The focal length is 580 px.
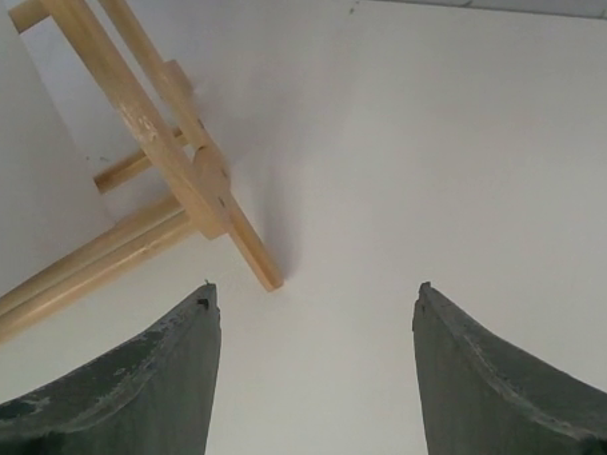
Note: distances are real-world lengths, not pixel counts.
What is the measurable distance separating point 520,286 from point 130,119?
250 mm

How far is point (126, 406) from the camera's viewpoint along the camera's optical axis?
0.078 m

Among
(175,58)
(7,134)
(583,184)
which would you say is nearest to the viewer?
(7,134)

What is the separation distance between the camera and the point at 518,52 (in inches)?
16.29

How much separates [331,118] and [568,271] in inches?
7.83

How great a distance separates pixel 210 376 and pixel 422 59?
14.02 inches

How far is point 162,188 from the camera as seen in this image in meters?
0.441

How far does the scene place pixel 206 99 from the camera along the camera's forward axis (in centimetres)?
47.0

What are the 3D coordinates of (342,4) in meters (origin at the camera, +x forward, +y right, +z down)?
(0.469, 0.032, -0.182)

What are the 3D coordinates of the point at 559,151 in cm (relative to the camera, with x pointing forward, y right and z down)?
(38.0, 17.2, -5.1)

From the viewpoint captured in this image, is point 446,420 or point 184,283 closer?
point 446,420

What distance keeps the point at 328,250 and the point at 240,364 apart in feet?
0.320

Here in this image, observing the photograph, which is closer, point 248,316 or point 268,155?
point 248,316

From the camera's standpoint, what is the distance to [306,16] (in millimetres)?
474

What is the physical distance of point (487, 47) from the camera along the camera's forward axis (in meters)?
0.422

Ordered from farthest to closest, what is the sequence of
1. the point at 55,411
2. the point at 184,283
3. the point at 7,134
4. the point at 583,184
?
the point at 184,283 → the point at 583,184 → the point at 7,134 → the point at 55,411

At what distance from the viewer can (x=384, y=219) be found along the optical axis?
0.395m

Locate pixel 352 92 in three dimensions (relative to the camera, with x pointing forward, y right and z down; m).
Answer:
(0.436, 0.038, -0.102)

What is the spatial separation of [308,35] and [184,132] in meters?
0.139

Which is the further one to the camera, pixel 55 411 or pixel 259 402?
pixel 259 402

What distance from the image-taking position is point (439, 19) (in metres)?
0.440

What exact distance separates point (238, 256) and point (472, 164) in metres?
0.177

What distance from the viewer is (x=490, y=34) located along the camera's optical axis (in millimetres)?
425
